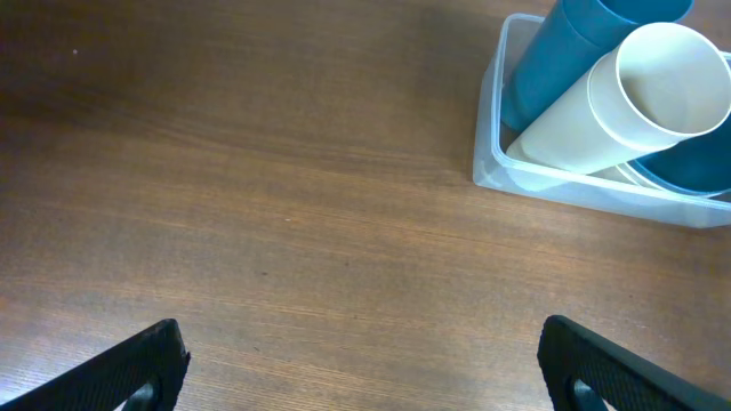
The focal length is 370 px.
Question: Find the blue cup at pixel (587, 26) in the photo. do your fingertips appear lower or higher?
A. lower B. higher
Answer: A. lower

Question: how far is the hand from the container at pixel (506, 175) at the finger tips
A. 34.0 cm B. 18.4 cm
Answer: A. 34.0 cm

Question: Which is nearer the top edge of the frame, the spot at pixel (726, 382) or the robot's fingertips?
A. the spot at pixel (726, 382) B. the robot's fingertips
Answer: B. the robot's fingertips

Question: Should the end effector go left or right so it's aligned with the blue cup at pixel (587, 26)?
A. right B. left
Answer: A. right

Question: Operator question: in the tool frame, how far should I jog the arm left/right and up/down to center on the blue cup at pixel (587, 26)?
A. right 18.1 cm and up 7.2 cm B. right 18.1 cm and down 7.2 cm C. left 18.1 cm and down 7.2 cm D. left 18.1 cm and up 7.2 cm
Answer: A. right 18.1 cm and up 7.2 cm

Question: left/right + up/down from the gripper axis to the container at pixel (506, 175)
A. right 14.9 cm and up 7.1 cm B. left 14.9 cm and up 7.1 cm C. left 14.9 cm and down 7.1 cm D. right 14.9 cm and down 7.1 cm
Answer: D. right 14.9 cm and down 7.1 cm

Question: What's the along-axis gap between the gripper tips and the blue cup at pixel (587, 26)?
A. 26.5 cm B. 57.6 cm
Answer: A. 26.5 cm

